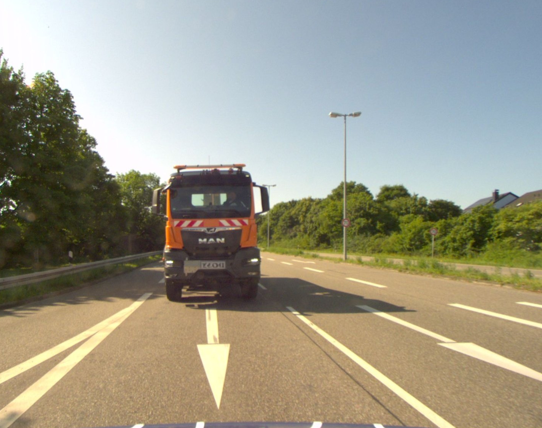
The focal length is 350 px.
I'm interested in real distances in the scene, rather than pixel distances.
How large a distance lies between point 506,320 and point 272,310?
4.64m

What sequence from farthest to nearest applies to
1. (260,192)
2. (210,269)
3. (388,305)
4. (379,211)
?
1. (379,211)
2. (388,305)
3. (260,192)
4. (210,269)

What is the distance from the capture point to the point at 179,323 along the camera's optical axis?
22.8 feet

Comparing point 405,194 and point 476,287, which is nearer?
point 476,287

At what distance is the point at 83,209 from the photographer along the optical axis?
19.9 meters

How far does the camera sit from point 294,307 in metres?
8.89

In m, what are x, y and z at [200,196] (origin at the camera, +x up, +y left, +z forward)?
(0.50, 2.10, 9.85)

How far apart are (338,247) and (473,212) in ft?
98.6

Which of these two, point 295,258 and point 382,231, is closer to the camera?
point 295,258

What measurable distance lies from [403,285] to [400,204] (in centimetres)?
5429

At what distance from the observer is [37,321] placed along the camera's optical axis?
689 cm

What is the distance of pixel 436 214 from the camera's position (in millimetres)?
64666

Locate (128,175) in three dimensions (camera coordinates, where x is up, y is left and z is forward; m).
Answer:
(5.07, 18.73, 42.92)

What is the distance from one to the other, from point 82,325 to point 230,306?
12.3 ft

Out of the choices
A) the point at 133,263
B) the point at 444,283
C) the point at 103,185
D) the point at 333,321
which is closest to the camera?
the point at 333,321

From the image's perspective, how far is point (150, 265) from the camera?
25281mm

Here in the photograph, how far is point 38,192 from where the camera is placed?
53.6 feet

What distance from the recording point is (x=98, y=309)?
27.4 ft

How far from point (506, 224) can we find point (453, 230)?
19.6 ft

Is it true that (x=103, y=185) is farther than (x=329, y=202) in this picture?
No

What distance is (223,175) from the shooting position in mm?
8823

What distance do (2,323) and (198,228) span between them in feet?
16.5

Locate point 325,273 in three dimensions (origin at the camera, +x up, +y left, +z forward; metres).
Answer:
(-2.95, -2.47, 17.68)
